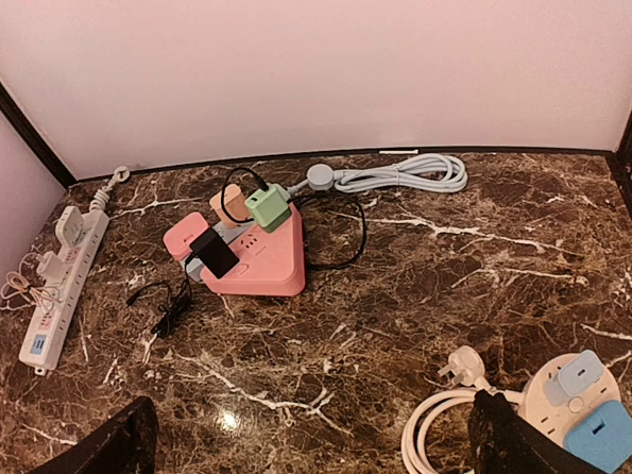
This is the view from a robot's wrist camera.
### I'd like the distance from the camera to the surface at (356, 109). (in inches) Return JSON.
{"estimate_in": 20.5}

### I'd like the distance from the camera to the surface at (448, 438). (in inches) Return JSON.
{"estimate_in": 11.2}

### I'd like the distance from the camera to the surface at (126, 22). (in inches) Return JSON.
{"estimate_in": 17.2}

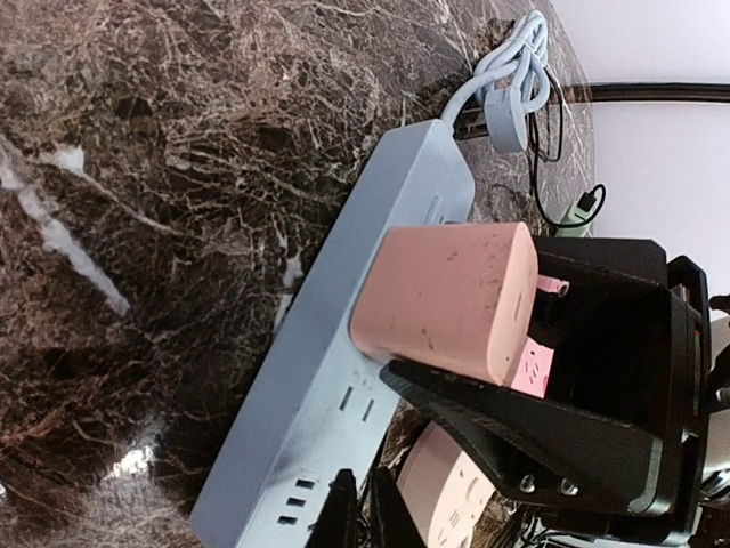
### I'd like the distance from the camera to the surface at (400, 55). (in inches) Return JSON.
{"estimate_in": 6.4}

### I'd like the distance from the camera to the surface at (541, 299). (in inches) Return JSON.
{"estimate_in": 5.7}

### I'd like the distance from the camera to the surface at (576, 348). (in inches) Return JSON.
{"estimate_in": 5.4}

